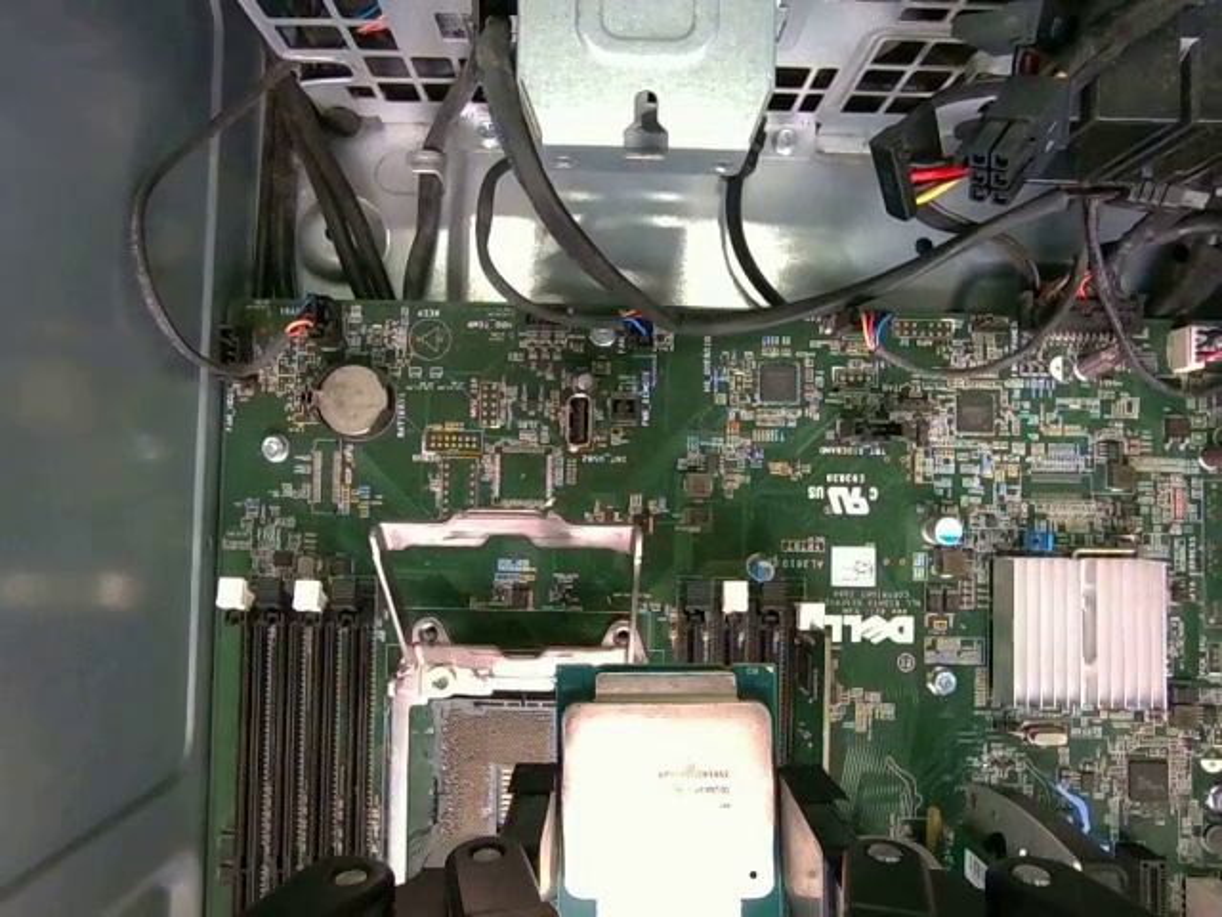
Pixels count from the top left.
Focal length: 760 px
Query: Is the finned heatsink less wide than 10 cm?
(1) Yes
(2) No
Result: 1
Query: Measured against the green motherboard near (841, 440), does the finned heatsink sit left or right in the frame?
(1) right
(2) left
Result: 1
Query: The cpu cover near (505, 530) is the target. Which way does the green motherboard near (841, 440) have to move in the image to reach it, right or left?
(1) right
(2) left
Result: 2
